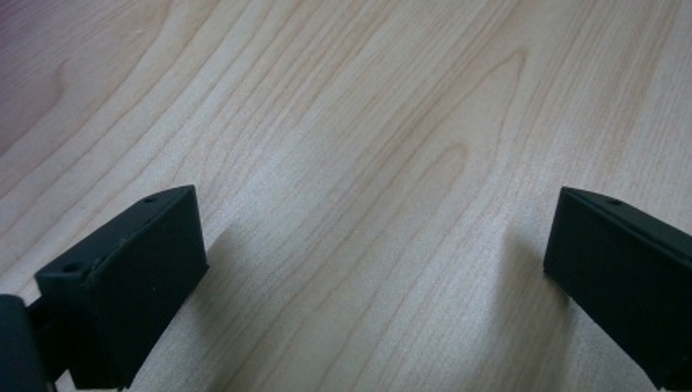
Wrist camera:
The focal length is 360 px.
From the camera's point of view, which is nearer: pixel (x=284, y=151) or pixel (x=144, y=355)?
Closer: pixel (x=144, y=355)
Looking at this photo, what's the depth of pixel (x=257, y=306) in inches?
I'd say 3.6 in.
pixel (x=663, y=227) or pixel (x=537, y=169) nearer to camera
Pixel (x=663, y=227) is closer.
How much distance lies between pixel (x=257, y=306) and pixel (x=537, y=169), point to point in inches?
Roughly 3.6 in in a straight line.
Distance of pixel (x=456, y=28) from the lens in inches?
Pixel (x=456, y=28) sits about 5.3 in away.
What's the range from the camera to pixel (x=614, y=247) in inches?
The depth is 2.5 in.
Work out how far pixel (x=144, y=355) is from pixel (x=456, y=28). In inches, please.
Best guess: 5.5 in.
